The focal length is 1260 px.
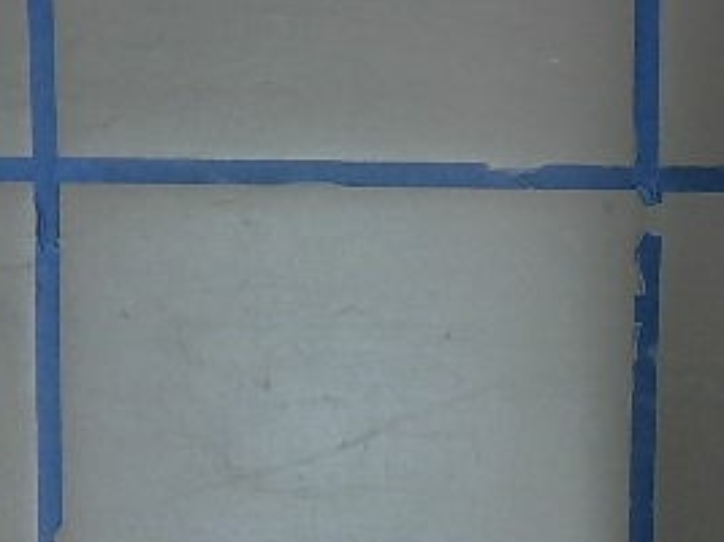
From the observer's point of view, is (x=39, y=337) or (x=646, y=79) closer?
(x=646, y=79)

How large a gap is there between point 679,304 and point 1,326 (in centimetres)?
27.2

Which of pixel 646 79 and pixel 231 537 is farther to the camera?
pixel 231 537

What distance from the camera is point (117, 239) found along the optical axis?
1.699 feet

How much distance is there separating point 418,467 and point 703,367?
121 mm

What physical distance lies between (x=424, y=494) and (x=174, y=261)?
13.7 cm

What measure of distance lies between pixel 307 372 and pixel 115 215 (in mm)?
99

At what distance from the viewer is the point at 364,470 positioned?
0.517m

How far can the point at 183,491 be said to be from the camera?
529mm

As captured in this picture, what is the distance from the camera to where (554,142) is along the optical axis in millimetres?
486

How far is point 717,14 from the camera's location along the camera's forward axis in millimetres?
469

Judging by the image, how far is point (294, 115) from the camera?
0.500 metres

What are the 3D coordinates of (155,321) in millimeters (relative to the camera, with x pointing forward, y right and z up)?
(521, -81, -20)

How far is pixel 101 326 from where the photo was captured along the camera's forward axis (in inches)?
20.64

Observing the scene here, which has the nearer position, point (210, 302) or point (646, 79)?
point (646, 79)

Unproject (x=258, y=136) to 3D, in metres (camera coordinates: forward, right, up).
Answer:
(0.504, -0.040, 0.053)

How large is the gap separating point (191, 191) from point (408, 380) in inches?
4.51

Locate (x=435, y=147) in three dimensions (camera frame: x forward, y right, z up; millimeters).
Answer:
(493, 29, 49)

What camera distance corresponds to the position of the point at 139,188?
51.4 centimetres

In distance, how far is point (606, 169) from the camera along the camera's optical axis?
484 millimetres

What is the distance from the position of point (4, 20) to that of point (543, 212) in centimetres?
22.5
